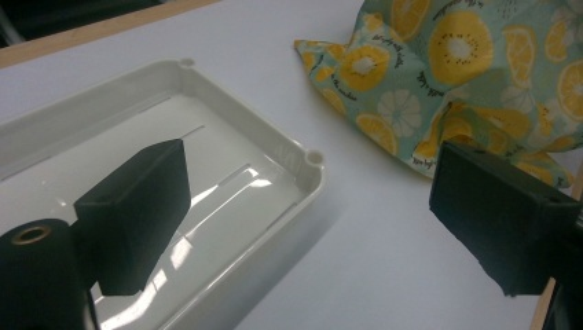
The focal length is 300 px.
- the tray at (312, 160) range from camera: 24 cm
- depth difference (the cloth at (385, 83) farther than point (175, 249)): 6 cm
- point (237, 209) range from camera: 24 cm
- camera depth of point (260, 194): 25 cm
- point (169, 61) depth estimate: 29 cm
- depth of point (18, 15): 143 cm
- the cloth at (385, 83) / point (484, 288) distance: 19 cm
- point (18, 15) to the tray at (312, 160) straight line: 193 cm
